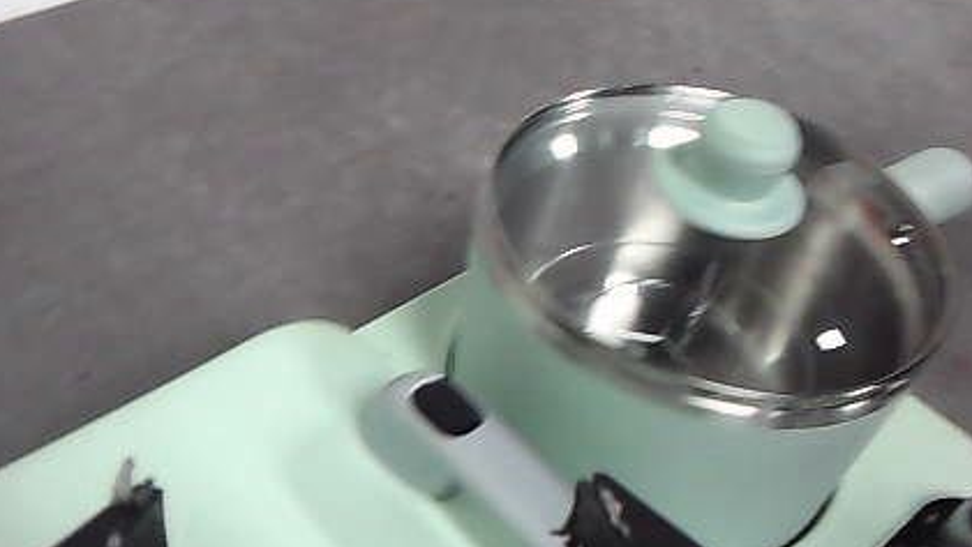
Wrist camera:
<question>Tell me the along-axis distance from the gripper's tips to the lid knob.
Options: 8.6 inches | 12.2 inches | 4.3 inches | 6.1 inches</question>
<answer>8.6 inches</answer>
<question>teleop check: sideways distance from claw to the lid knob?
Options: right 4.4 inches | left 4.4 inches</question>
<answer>right 4.4 inches</answer>
